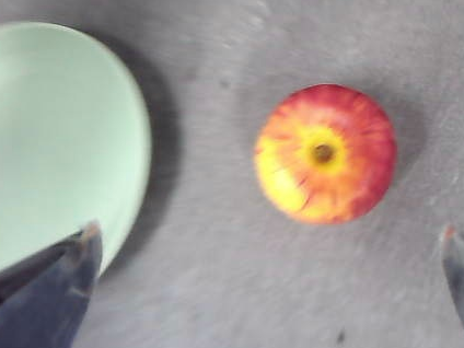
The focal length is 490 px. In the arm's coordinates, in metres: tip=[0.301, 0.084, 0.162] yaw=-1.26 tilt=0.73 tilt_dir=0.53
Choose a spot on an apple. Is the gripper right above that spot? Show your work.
Apple: pixel (326, 153)
Going straight down, the gripper lands at: (321, 278)
Offset right in the image ≈ 0.008 m
Offset up in the image ≈ 0.052 m
Image right, in the arm's axes = (cos(yaw), sin(yaw)) = (cos(-1.26), sin(-1.26)) = (0.306, -0.952)
Image up, in the arm's axes = (-sin(yaw), cos(yaw)) = (0.952, 0.306)
Move = offset right × image right + offset up × image up = 0.008 × (0.306, -0.952) + 0.052 × (0.952, 0.306) = (0.052, 0.008) m
New position = tip + move = (0.301, 0.084) + (0.052, 0.008) = (0.353, 0.092) m
Distance to move = √(0.052² + 0.008²) = 0.053 m
Lined up (within 0.02 m)? 0.053 ≥ 0.02, so no
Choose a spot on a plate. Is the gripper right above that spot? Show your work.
Plate: pixel (20, 151)
Going straight down, the gripper lands at: (321, 278)
Offset right in the image ≈ -0.201 m
Offset up in the image ≈ 0.083 m
Image right, in the arm's axes = (cos(yaw), sin(yaw)) = (cos(-1.26), sin(-1.26)) = (0.306, -0.952)
Image up, in the arm's axes = (-sin(yaw), cos(yaw)) = (0.952, 0.306)
Move = offset right × image right + offset up × image up = -0.201 × (0.306, -0.952) + 0.083 × (0.952, 0.306) = (0.018, 0.217) m
New position = tip + move = (0.301, 0.084) + (0.018, 0.217) = (0.319, 0.301) m
Distance to move = √(0.018² + 0.217²) = 0.218 m
Lined up (within 0.02 m)? 0.218 ≥ 0.02, so no
